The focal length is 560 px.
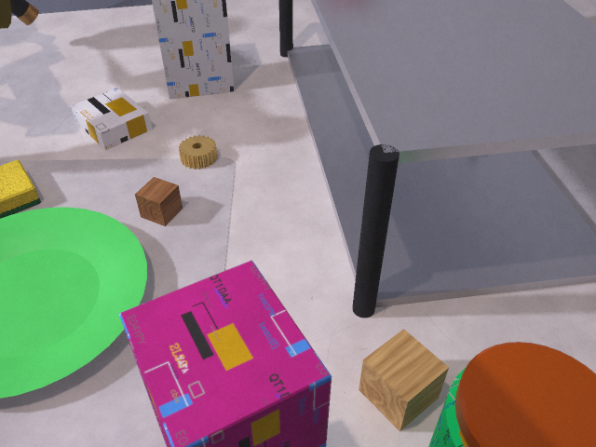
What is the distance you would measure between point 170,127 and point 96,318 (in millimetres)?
316

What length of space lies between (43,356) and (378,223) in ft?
0.983

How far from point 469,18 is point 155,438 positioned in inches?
18.52

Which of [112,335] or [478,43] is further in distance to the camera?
[478,43]

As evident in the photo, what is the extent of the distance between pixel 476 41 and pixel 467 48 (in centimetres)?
1.8

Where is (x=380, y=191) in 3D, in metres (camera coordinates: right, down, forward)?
(0.058, -0.023, 0.398)

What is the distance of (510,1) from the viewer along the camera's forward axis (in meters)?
0.572

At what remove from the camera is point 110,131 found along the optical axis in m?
0.674

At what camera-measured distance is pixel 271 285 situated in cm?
52.6

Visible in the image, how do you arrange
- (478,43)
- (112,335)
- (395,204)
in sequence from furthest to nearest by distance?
(395,204)
(478,43)
(112,335)

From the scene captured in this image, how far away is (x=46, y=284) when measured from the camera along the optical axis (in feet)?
1.704

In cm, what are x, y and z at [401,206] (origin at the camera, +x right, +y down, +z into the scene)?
(10.9, -1.8, 59.2)

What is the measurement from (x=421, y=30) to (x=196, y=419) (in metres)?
0.434

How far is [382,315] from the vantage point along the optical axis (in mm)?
502

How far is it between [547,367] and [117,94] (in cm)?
61.7

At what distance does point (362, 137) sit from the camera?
2.244 feet

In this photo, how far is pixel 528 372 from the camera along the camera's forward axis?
0.306 m

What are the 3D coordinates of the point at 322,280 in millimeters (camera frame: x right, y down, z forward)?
(23, 55, 531)

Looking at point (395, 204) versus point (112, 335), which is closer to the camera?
point (112, 335)

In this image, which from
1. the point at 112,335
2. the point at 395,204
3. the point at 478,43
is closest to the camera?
the point at 112,335

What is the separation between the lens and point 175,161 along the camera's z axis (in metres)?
0.666

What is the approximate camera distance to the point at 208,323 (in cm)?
24.4
